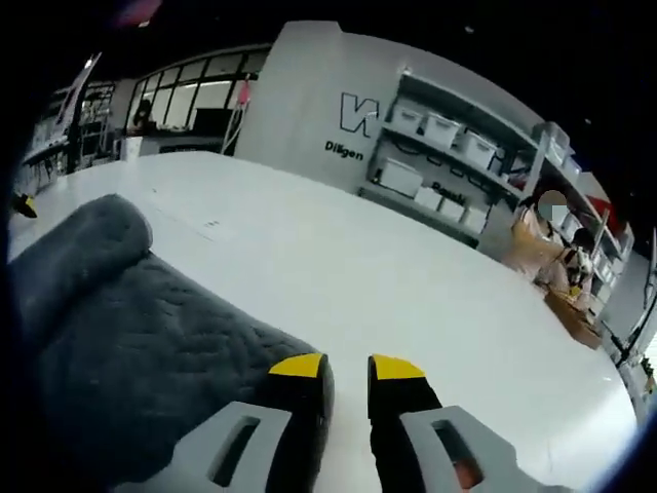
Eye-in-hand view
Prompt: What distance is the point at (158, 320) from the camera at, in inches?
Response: approx. 4.5 in

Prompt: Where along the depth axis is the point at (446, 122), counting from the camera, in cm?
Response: approx. 139.0 cm

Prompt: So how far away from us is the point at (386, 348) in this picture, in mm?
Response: approx. 182 mm

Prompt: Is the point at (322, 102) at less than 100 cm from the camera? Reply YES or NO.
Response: NO

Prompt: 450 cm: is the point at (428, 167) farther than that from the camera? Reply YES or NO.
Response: NO

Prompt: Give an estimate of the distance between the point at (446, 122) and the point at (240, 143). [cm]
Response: approx. 235.6 cm

